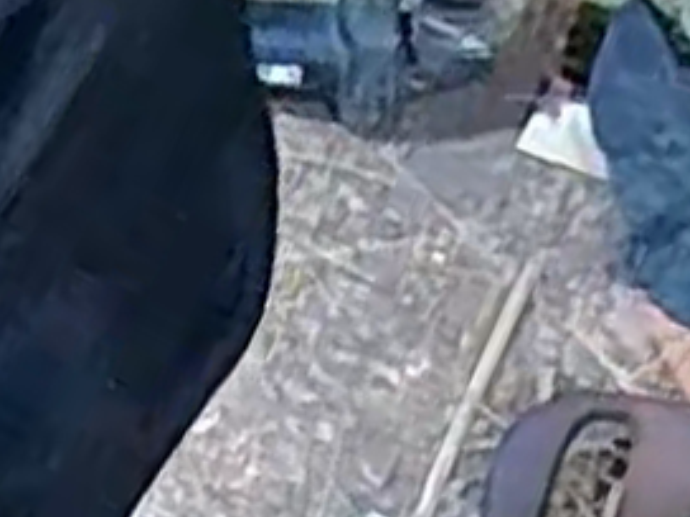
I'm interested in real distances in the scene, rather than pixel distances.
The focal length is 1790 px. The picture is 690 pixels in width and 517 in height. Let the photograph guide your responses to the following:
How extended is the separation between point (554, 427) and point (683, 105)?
0.199 meters

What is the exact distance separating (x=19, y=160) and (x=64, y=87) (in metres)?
0.021

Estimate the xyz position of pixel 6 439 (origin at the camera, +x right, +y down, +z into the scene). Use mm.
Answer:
(-94, 50, 494)

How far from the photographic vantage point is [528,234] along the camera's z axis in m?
0.988

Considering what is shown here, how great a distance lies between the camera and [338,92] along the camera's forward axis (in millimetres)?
1019

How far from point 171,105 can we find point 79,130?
0.093 feet

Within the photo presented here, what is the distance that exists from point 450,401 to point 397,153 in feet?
0.564

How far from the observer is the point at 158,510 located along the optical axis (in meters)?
0.904

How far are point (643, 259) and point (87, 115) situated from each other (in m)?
0.557

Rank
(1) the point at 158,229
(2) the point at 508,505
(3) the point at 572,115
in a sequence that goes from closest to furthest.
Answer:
(1) the point at 158,229 → (2) the point at 508,505 → (3) the point at 572,115

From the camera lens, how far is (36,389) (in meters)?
0.487

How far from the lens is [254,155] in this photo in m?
0.480

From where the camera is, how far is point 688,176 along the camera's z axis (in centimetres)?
95.4

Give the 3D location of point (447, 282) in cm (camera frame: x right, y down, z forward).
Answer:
(5.6, 1.3, 97.5)

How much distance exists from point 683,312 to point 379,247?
171mm

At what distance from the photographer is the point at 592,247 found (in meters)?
0.965

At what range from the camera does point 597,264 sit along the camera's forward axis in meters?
0.960

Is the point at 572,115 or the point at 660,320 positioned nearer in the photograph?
the point at 660,320

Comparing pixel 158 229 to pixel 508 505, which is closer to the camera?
pixel 158 229

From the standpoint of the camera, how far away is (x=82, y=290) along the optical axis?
0.466m

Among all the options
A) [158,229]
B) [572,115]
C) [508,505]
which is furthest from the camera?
[572,115]

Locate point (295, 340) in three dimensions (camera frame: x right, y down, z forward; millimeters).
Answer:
(-26, 44, 954)
